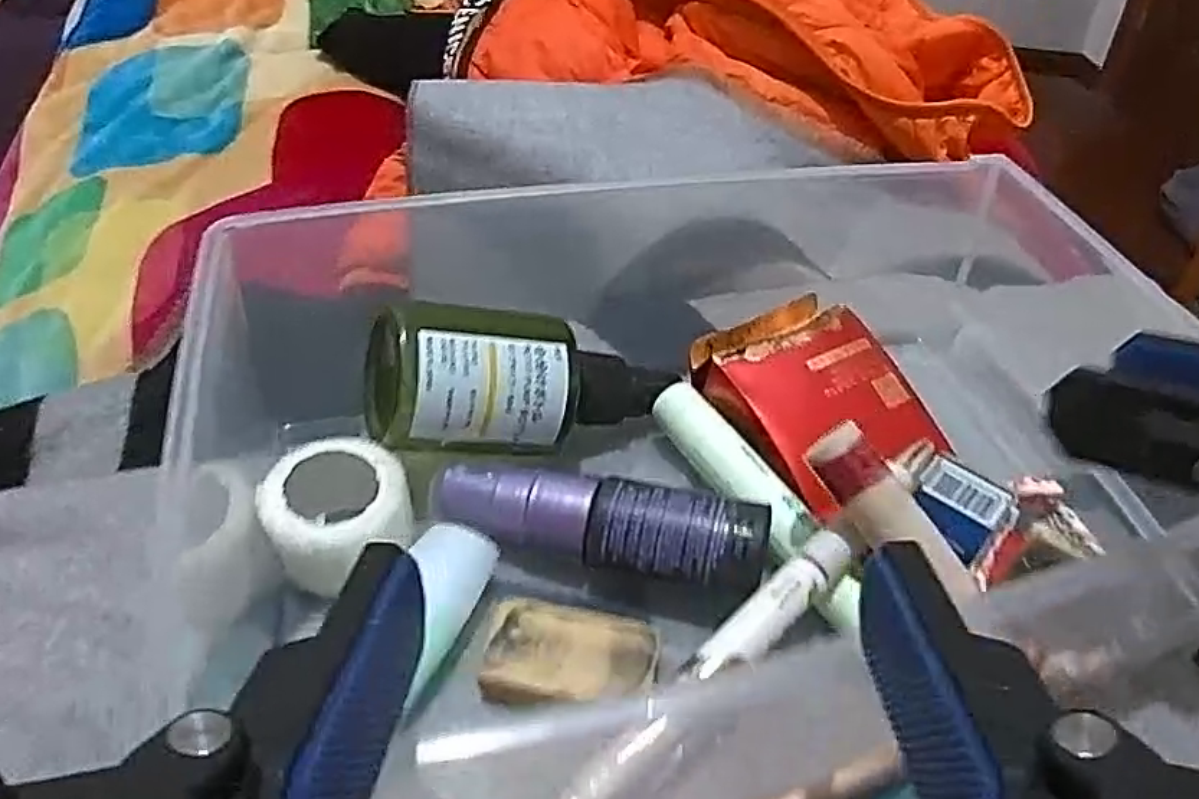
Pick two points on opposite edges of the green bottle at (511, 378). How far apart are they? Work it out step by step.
Actual size ~ 3.8 cm
Endpoints: (507, 454), (516, 312)
Size in the image = sqrt((516 - 507)**2 + (454 - 312)**2) = 142 px
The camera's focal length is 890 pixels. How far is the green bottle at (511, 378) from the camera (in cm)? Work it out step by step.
Distance = focal length * actual size / size in the image = 890 * 3.8 / 142 = 23.8 cm
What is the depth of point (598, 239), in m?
0.256
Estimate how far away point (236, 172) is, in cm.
49.3
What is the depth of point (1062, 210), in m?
0.263
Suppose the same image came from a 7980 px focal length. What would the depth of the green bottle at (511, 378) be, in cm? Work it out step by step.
Distance = focal length * actual size / size in the image = 7980 * 3.8 / 142 = 213.5 cm
